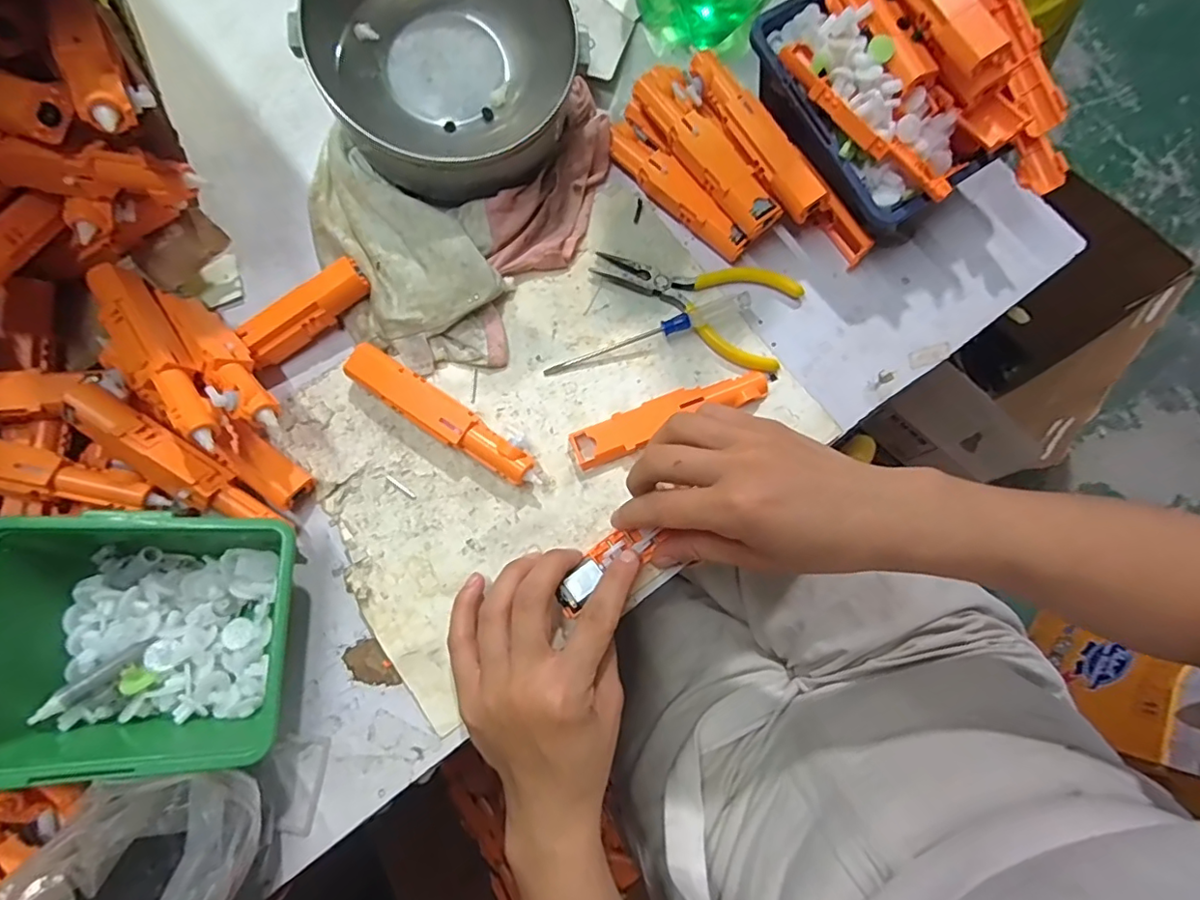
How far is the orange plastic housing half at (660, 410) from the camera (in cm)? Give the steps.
Edges: (573, 455), (764, 375)
Actual size parallel to the image plane ≈ 12.1 cm
Size in the image = √((764 - 573)² + (455 - 375)²) = 207 px
Focal length ≈ 570 px
Distance = focal length × actual size / size in the image = 570 × 12.1 / 207 = 33.3 cm
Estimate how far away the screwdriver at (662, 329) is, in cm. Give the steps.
Edges: (543, 372), (749, 297)
Actual size parallel to the image plane ≈ 13.0 cm
Size in the image = √((749 - 543)² + (372 - 297)²) = 219 px
Distance = focal length × actual size / size in the image = 570 × 13.0 / 219 = 33.8 cm
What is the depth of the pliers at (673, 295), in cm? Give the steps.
Edges: (597, 253), (778, 370)
Actual size parallel to the image plane ≈ 13.2 cm
Size in the image = √((778 - 597)² + (370 - 253)²) = 216 px
Distance = focal length × actual size / size in the image = 570 × 13.2 / 216 = 34.8 cm
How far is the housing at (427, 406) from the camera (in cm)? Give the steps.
Edges: (349, 355), (528, 473)
Actual size parallel to the image plane ≈ 12.1 cm
Size in the image = √((528 - 349)² + (473 - 355)²) = 214 px
Distance = focal length × actual size / size in the image = 570 × 12.1 / 214 = 32.2 cm
